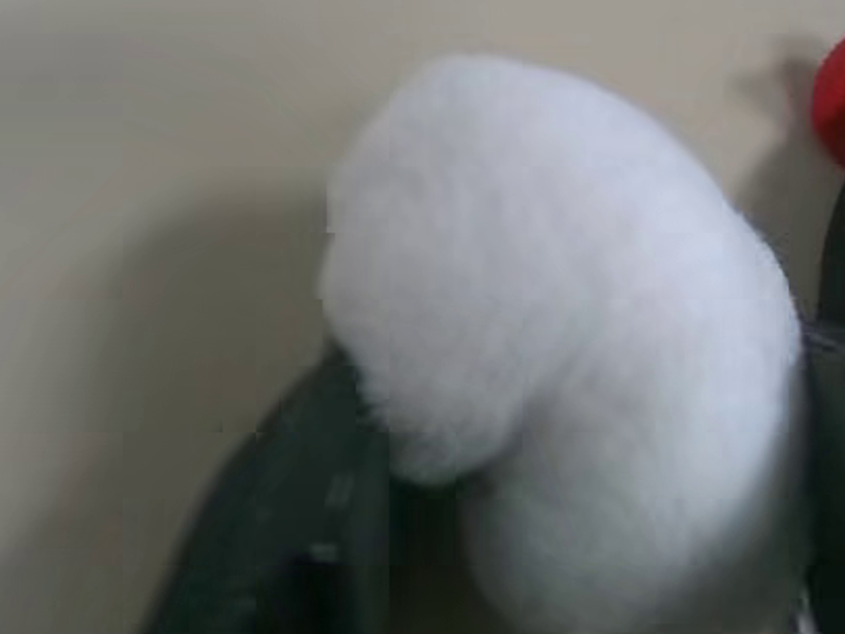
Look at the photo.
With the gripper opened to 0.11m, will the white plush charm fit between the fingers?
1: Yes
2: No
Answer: 1
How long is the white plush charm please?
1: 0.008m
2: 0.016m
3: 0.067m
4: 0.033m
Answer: 3
